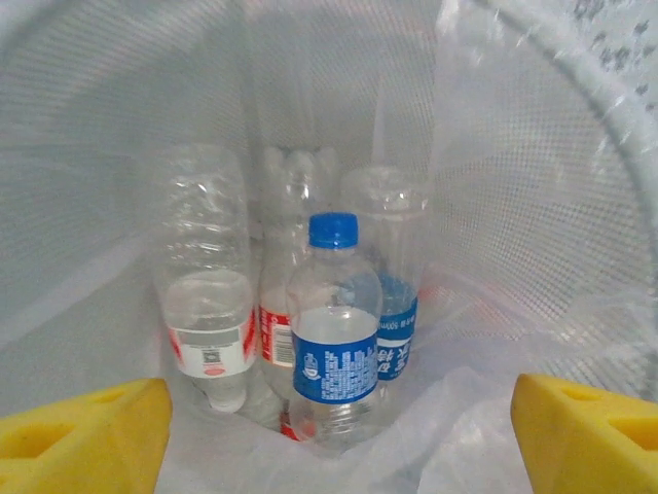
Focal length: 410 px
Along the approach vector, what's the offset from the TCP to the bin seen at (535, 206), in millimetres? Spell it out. one hundred twenty-seven millimetres
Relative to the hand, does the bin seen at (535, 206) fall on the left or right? right
